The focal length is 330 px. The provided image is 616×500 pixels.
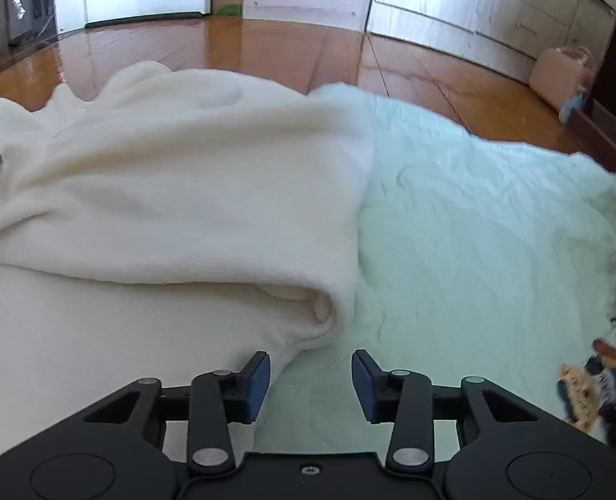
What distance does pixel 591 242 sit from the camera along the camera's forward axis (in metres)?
0.28

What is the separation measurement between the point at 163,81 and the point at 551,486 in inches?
14.88

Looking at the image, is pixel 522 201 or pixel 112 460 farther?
pixel 522 201

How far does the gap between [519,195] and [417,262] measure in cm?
17.1

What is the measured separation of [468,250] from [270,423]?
188mm

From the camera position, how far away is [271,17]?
1030 millimetres

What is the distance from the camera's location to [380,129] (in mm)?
324

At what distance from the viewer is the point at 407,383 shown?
8.6cm

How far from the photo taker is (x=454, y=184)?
289 mm

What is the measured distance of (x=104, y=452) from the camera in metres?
0.05

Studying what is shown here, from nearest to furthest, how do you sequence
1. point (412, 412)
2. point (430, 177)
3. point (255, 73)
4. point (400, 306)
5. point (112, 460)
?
point (112, 460) < point (412, 412) < point (400, 306) < point (430, 177) < point (255, 73)

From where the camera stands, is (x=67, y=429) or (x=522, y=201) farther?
(x=522, y=201)

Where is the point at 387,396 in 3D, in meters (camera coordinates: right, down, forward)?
(0.023, 0.041, 0.089)

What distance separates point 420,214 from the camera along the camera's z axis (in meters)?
0.26

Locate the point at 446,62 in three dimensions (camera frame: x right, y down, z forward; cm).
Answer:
(44.4, -62.6, 92.7)

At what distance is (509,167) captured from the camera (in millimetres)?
325

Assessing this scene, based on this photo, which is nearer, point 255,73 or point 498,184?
point 498,184

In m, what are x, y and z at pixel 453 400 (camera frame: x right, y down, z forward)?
(0.040, 0.040, 0.080)

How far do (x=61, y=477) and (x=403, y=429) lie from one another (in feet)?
0.23

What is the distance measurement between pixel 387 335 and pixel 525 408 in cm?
12.7

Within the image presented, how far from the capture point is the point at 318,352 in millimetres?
166

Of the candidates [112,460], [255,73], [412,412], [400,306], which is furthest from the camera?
[255,73]

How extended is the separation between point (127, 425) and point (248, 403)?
0.04 m
